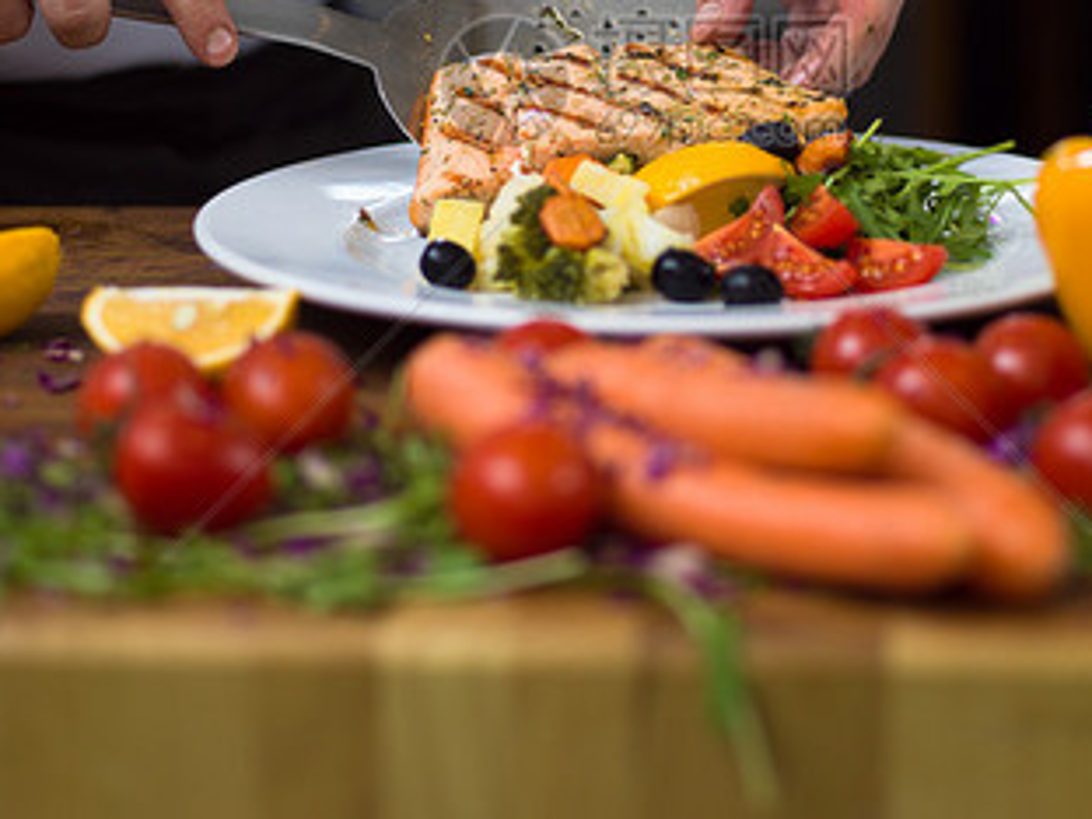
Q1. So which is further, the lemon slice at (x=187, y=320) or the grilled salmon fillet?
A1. the grilled salmon fillet

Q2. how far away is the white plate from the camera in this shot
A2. 112.6 cm

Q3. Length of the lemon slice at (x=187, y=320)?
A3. 6.6 cm

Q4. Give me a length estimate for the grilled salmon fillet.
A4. 15.4 cm

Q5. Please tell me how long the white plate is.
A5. 29.4 cm

